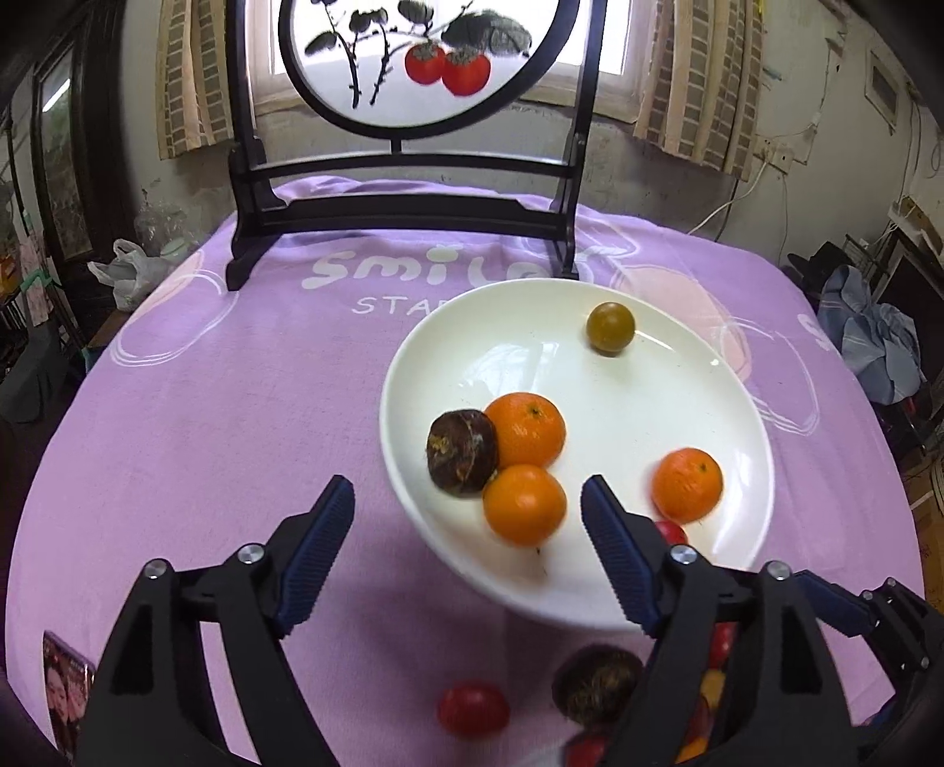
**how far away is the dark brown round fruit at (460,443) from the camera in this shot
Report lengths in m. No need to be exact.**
Approx. 0.17 m

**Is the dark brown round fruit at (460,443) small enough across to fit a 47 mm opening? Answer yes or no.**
Yes

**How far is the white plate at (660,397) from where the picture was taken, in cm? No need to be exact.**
Approx. 24 cm

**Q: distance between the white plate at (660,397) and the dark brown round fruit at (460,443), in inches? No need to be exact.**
Approx. 7 in

